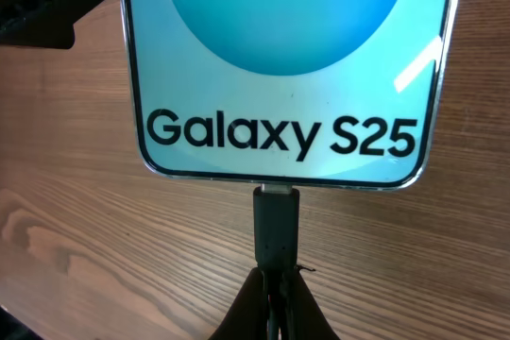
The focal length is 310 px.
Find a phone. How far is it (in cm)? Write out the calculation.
Position in the image: (285, 86)
Edges: (132, 94), (438, 94)
Size in the image = 438 - 132 = 306 px
Real size ≈ 6.8 cm
Depth = focal length · real size / size in the image = 310 · 6.8 / 306 = 6.9 cm
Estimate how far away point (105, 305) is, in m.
0.424
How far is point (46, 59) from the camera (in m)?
0.455
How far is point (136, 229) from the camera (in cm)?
38.1
